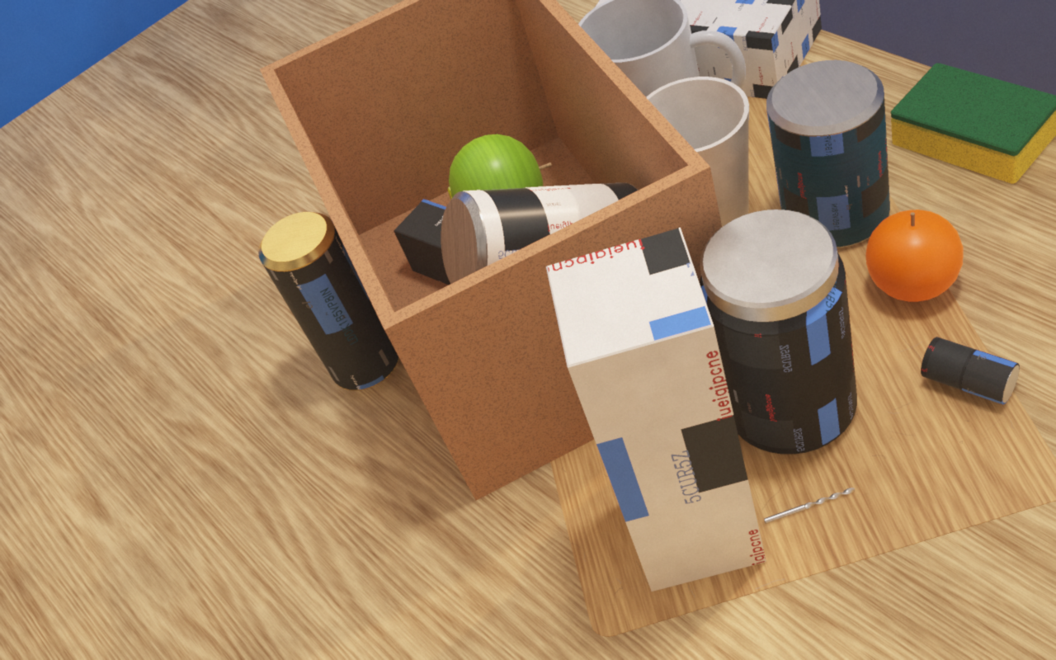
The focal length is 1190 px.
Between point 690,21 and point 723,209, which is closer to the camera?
point 723,209

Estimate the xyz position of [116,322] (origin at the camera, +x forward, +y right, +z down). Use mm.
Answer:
(974, -337, -6)

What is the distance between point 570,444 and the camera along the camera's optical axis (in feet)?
2.50

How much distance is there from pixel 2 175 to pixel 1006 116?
36.06 inches

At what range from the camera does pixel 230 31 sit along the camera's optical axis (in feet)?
4.06

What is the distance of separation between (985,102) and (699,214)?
0.941 ft

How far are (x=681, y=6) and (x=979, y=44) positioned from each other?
18.36 inches

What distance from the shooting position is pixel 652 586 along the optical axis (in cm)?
68.2

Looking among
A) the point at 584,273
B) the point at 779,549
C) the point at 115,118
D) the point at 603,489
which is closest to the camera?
the point at 584,273

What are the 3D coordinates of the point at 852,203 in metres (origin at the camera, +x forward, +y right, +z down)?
(0.786, 0.215, -0.084)

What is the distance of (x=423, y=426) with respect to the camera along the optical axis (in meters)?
0.81

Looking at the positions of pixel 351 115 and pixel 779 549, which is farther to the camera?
pixel 351 115

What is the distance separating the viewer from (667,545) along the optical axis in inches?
25.72

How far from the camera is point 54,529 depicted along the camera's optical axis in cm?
84.2

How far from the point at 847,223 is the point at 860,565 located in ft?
0.81

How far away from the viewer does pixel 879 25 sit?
1286mm

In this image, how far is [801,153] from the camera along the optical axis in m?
0.76
